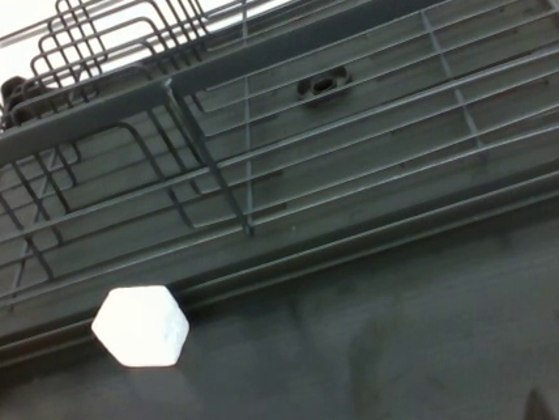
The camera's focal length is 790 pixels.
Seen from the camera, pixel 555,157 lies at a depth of 41.3 centimetres.
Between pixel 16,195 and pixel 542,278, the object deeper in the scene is pixel 16,195.
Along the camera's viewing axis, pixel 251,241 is 44.3 centimetres out.
